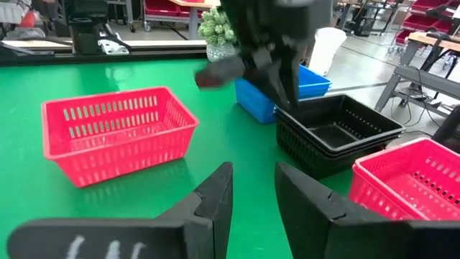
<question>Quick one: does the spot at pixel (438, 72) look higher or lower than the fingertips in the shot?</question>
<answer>higher</answer>
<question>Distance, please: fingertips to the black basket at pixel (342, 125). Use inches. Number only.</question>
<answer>13.4</answer>
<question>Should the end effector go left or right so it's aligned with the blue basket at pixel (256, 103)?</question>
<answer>right</answer>
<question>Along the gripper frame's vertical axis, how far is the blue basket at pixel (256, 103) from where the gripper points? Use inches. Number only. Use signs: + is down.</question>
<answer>1.5</answer>
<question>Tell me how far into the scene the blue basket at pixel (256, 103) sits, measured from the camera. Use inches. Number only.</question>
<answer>15.3</answer>
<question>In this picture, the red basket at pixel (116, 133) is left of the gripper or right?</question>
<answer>left</answer>
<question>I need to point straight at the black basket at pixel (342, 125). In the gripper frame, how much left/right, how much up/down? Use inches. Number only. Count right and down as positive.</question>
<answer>(7.1, 2.9)</answer>
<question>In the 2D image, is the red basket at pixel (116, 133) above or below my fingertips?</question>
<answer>above</answer>
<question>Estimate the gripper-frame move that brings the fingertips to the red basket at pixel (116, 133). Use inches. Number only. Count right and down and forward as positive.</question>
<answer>(-6.7, 2.4, 8.1)</answer>
